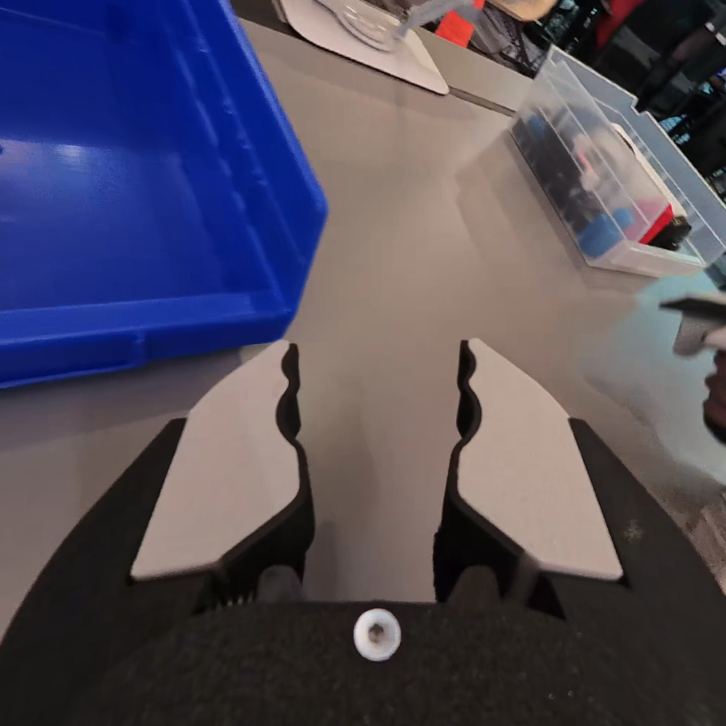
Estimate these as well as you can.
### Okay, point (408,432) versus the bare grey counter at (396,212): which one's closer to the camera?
It's point (408,432).

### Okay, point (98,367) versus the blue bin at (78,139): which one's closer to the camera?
It's point (98,367).

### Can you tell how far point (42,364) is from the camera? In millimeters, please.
I'd estimate 144 millimeters.

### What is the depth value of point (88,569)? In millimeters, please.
I'd say 62 millimeters.

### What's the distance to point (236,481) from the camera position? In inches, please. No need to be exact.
Its depth is about 3 inches.

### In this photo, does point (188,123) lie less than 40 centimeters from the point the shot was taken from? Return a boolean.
True

